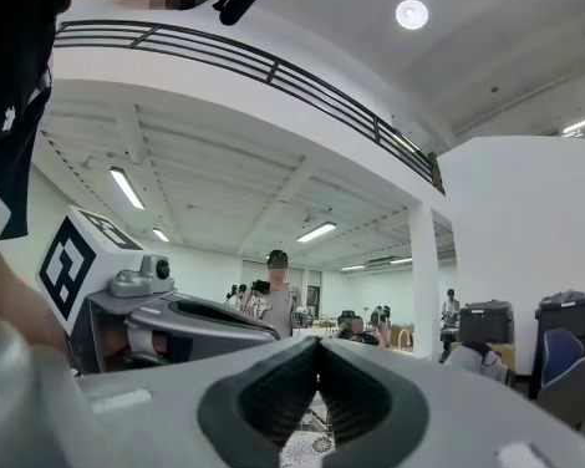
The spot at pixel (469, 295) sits one hundred eighty-two centimetres from the camera.
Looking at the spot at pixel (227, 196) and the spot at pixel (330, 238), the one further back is the spot at pixel (330, 238).
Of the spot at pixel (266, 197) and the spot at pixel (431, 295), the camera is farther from the spot at pixel (266, 197).
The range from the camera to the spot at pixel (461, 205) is two hundred twenty-five centimetres.
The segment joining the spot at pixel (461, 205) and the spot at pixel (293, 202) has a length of two hundred seventy-one centimetres.
